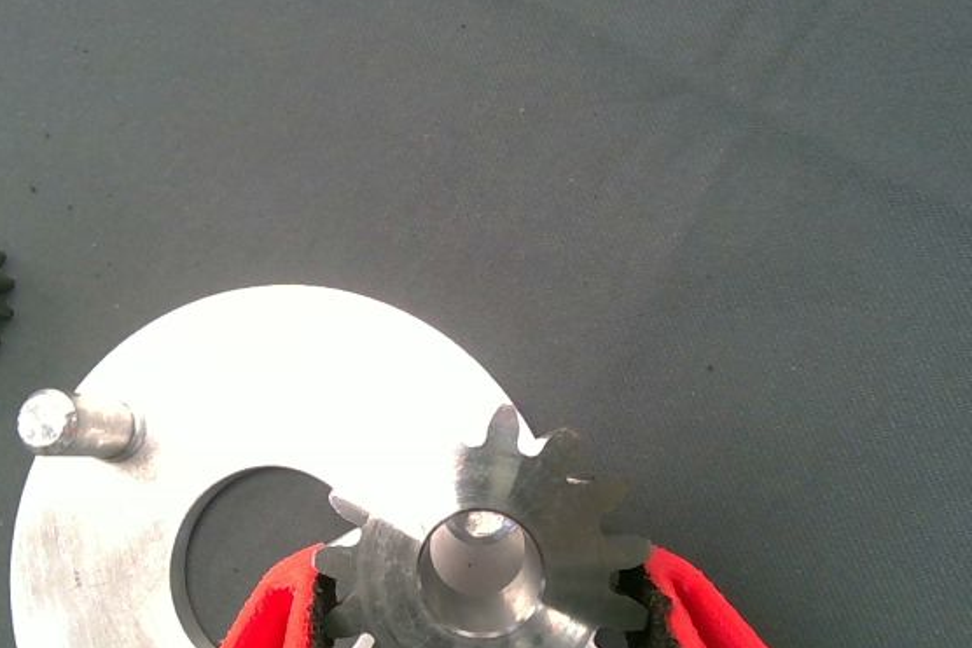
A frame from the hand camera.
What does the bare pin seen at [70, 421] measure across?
1.2 centimeters

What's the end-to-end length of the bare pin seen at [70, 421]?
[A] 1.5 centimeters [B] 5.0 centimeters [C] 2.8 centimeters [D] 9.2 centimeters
C

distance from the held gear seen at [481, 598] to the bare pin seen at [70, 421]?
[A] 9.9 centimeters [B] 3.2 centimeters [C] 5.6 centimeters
A

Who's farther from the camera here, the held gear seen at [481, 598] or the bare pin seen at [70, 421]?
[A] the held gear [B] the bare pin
B

